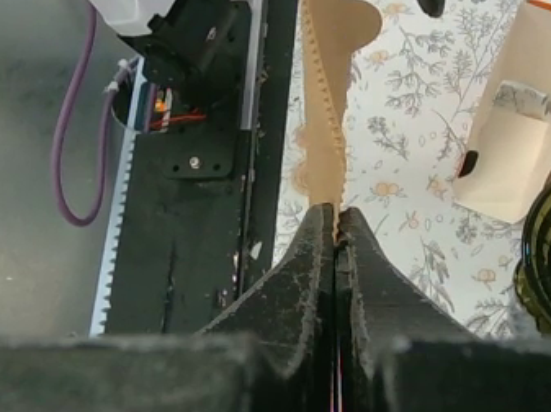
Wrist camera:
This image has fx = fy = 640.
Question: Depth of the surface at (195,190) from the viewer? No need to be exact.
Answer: Approximately 61cm.

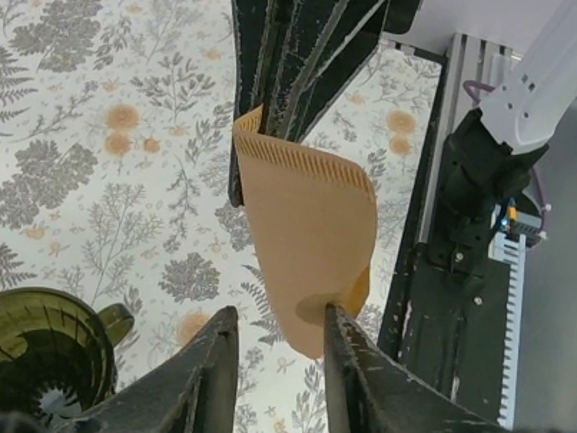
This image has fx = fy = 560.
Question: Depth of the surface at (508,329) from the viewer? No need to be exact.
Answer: Approximately 61cm.

